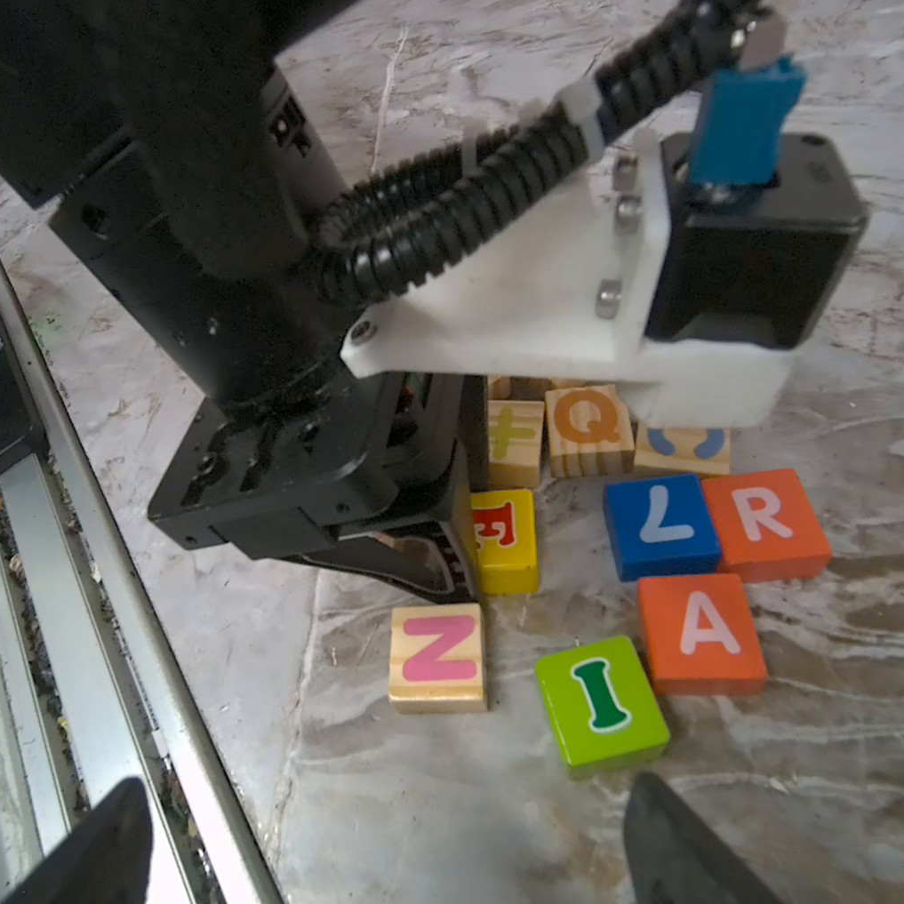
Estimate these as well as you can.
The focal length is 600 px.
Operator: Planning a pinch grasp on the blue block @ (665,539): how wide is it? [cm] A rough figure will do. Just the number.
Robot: 3
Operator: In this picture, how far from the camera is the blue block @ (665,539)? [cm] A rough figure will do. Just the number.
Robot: 19
